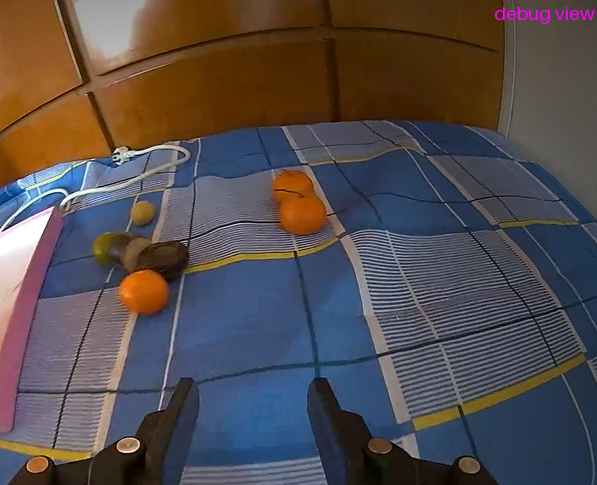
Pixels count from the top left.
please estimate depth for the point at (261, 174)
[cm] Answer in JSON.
{"value_cm": 36.5}
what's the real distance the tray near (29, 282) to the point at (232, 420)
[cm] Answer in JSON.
{"value_cm": 24.8}
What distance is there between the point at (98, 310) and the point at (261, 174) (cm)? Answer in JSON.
{"value_cm": 23.4}
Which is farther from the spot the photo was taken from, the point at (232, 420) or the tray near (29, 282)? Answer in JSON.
{"value": "tray near (29, 282)"}
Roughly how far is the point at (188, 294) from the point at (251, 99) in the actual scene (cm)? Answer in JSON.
{"value_cm": 38.0}
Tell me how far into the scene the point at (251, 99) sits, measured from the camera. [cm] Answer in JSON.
{"value_cm": 48.1}
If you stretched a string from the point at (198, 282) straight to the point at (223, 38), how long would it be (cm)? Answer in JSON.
{"value_cm": 40.0}
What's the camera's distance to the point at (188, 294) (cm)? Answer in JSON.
{"value_cm": 22.4}
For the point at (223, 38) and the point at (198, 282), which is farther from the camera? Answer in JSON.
{"value": "point at (223, 38)"}
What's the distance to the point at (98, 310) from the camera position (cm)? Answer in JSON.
{"value_cm": 21.6}
